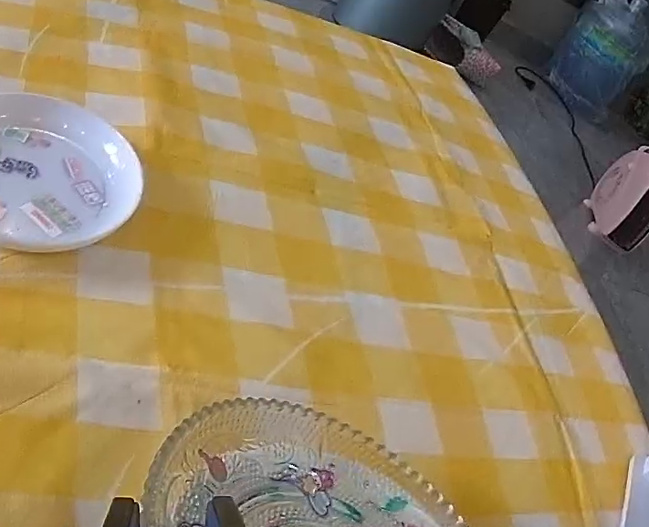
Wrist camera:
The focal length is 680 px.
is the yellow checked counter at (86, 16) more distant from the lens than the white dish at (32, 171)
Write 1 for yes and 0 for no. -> 1
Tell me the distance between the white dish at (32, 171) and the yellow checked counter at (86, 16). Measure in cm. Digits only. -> 15.7
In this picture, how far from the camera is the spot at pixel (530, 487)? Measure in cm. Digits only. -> 29.1
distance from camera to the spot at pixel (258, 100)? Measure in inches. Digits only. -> 15.4
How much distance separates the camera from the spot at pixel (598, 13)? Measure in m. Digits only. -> 1.964
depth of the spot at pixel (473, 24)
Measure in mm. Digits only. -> 1808
